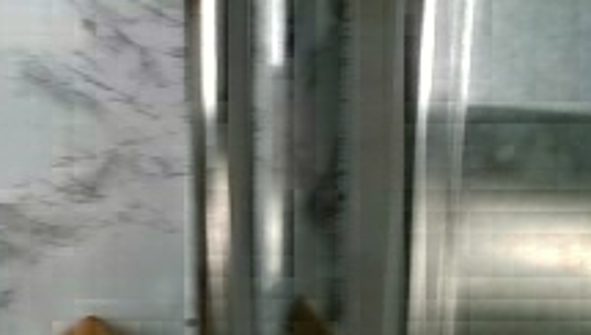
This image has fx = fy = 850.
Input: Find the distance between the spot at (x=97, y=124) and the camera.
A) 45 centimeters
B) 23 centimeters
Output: A) 45 centimeters
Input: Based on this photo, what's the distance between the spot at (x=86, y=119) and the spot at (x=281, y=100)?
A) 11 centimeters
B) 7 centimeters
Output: A) 11 centimeters
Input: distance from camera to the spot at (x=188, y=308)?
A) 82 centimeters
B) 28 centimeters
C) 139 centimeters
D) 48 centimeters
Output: D) 48 centimeters
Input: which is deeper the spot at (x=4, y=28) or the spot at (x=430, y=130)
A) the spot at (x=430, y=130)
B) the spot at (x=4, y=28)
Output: B) the spot at (x=4, y=28)
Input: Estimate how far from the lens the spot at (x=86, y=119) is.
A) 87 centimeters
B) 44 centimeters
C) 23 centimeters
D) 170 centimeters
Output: B) 44 centimeters
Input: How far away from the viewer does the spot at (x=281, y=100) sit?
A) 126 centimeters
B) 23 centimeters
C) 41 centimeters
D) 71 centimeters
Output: C) 41 centimeters
